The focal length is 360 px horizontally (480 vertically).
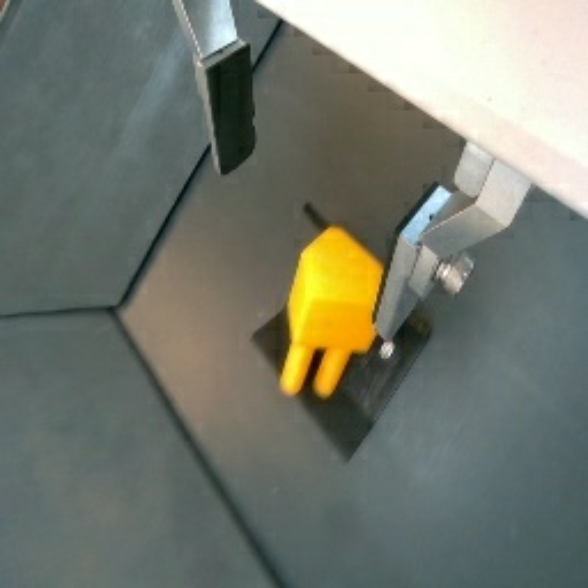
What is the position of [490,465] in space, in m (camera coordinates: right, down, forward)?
(0.164, 0.104, 0.287)

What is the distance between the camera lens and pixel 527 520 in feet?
0.899

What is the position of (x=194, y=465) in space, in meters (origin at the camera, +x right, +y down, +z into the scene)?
(-0.097, 0.134, 0.371)

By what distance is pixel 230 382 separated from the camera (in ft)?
1.248

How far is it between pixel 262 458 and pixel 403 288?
0.277 metres

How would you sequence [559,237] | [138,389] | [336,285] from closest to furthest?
[336,285]
[559,237]
[138,389]

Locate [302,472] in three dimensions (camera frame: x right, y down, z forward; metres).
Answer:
(0.014, 0.128, 0.342)

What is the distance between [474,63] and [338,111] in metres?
0.322

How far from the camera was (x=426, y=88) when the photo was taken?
72 mm

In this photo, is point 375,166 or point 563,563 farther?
point 375,166

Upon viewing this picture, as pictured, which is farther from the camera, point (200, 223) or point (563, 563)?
point (200, 223)

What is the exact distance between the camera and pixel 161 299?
42.5 cm

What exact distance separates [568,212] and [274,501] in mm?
319

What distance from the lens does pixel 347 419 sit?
0.311m

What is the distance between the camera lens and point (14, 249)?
1.318 ft

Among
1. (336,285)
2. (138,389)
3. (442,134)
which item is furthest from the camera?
(138,389)

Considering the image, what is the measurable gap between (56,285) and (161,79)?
0.220 m

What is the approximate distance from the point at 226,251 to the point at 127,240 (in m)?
0.125

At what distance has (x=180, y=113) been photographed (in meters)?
0.399

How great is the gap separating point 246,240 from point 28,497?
0.277m

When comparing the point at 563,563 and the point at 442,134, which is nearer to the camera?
the point at 563,563

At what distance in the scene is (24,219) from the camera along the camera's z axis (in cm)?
39.6

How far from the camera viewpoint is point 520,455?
0.280m
